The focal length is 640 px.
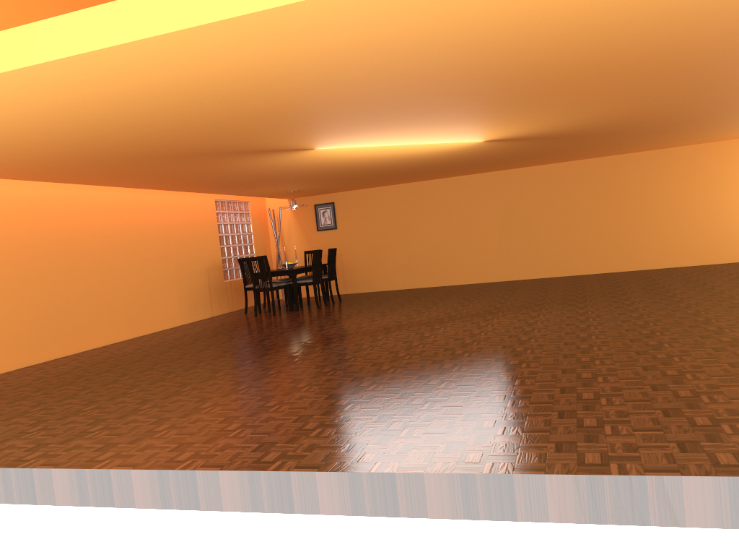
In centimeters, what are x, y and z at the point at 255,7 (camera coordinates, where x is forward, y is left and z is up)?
(233, 42, 98)

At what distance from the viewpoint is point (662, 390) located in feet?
9.87

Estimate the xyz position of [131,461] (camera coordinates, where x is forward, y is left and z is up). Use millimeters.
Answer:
(2790, 1037, -801)

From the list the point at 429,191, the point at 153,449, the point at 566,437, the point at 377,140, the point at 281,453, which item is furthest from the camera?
the point at 429,191

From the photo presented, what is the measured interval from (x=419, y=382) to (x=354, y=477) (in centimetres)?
138

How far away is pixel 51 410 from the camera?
4.01m

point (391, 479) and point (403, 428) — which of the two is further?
point (403, 428)

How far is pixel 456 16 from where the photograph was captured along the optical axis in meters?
2.61

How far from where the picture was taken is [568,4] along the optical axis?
2.61m

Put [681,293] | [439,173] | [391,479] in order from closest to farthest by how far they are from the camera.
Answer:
[391,479]
[681,293]
[439,173]

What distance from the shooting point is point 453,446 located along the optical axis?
2.54 meters

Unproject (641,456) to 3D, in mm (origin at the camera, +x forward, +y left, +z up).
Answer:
(2224, -947, -621)

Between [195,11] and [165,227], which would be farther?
[165,227]

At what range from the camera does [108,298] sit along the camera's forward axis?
726 centimetres

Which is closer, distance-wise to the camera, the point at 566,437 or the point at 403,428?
the point at 566,437

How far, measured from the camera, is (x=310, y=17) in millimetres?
2449

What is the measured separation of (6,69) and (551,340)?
3665mm

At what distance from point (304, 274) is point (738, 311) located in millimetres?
7296

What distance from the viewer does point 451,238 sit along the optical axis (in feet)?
33.6

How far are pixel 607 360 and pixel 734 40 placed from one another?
6.19ft

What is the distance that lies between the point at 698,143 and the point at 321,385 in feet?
24.5

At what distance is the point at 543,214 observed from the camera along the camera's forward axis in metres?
9.77

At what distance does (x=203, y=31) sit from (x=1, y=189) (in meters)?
4.53
